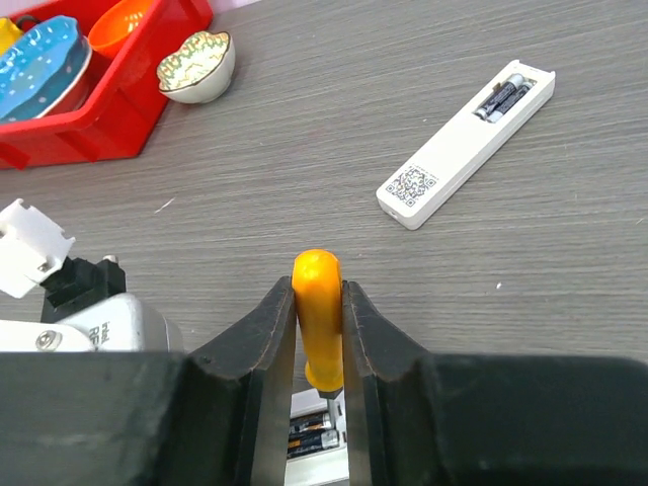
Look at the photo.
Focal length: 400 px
What's the front-to-back distance from the spot at pixel 391,460 to the spot at pixel 125,85, relative to the camera? Tell me briefly. -> Looks like 36.6 cm.
Tell me the distance between the spot at pixel 366,113 and the spot at pixel 488,413. Tell me briefly. -> ~34.2 cm
Tell me the distance from the camera to the spot at pixel 366,113. Tell me briefly. -> Approximately 34.8 cm.
Say the depth of the spot at pixel 483,161. Tell me briefly. -> Somewhere near 27.5 cm.
What distance is the spot at pixel 488,413 from the camera at? Tell me briefly. -> Looks like 3.1 cm.
